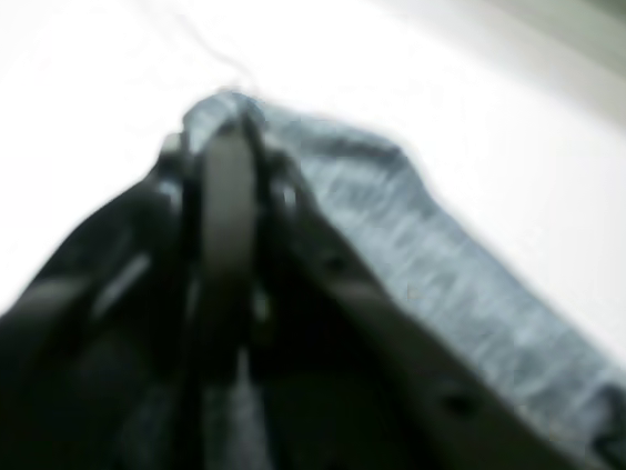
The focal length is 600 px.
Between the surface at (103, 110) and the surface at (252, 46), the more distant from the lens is the surface at (252, 46).
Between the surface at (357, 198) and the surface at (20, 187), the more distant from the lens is the surface at (357, 198).
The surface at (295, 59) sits 31.5 centimeters from the camera.
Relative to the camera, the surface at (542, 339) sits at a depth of 28.6 centimeters.
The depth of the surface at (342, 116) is 31.3 centimeters.
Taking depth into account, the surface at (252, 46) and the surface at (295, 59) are 2.4 centimeters apart.
